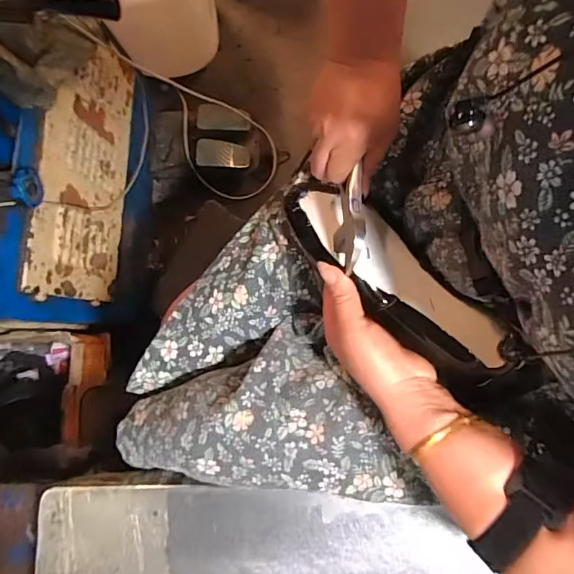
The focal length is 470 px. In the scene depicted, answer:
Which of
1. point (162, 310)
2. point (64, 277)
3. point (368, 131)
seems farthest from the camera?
point (162, 310)

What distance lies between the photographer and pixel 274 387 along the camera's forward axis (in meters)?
0.452

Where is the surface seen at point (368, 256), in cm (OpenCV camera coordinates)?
(7.3, -2.9, 40.3)

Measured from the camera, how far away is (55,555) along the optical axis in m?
0.525

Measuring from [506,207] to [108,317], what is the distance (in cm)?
95.4

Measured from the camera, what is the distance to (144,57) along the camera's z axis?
3.943 feet

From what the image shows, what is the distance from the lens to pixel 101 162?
978 millimetres

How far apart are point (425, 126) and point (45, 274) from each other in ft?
2.222

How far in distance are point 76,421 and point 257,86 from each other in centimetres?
98.7

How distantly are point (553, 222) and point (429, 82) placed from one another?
0.266 m

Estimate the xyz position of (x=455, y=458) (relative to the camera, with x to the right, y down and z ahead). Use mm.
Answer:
(118, 116, 330)

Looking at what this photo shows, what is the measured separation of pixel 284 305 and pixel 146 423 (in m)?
0.183

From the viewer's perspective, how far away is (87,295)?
3.159 ft

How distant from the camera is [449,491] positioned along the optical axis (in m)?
0.329

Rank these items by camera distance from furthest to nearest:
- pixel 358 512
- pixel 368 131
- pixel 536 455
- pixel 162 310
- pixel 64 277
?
pixel 162 310
pixel 64 277
pixel 358 512
pixel 368 131
pixel 536 455

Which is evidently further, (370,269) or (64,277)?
(64,277)

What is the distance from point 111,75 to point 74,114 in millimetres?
179

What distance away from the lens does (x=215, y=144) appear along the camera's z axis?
123.8cm

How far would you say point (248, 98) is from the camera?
132.7cm

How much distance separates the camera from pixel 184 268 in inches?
45.40

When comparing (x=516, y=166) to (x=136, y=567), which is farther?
(x=136, y=567)

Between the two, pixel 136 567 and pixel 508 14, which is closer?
pixel 508 14

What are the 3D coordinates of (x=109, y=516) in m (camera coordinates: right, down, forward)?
(-0.174, 0.225, 0.514)
